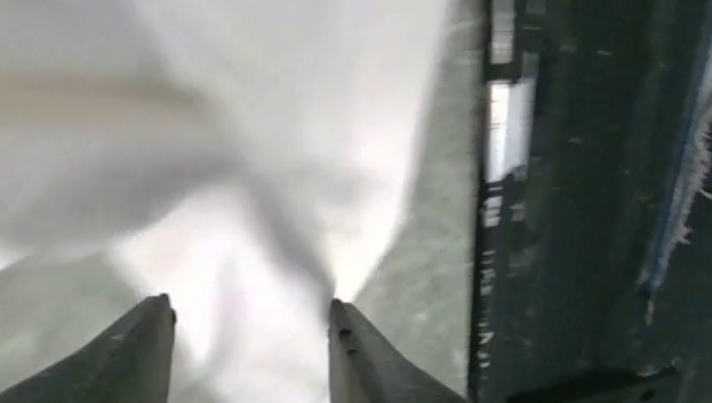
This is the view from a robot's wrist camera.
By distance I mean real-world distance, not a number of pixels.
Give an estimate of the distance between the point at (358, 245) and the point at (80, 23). 9.8 centimeters
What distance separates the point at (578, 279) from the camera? 23.8 centimeters
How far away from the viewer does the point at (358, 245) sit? 20.4 centimeters
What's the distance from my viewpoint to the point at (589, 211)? 22.2 centimeters
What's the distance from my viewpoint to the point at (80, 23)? 14.5 centimeters
